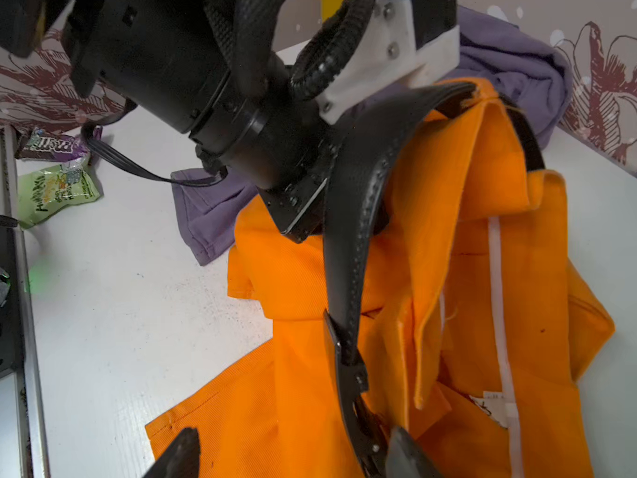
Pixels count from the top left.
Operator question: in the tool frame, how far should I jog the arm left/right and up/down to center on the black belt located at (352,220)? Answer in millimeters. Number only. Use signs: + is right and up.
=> [23, 46]
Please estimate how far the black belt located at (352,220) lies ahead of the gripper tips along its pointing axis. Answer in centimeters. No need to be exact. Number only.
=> 6
